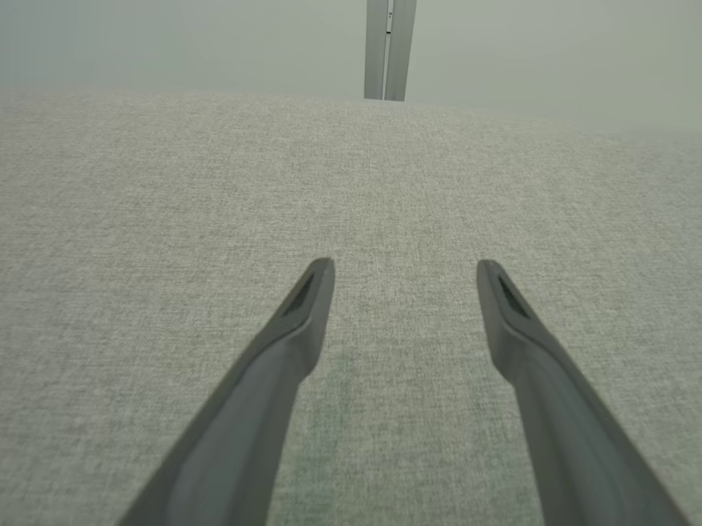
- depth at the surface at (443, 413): 11.8 centimeters.
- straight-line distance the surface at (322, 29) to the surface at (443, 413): 61.4 centimeters.
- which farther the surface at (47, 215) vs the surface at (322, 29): The surface at (322, 29).
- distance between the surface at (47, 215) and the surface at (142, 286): 7.7 centimeters.
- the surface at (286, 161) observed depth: 22.2 centimeters.
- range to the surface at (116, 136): 24.1 centimeters.
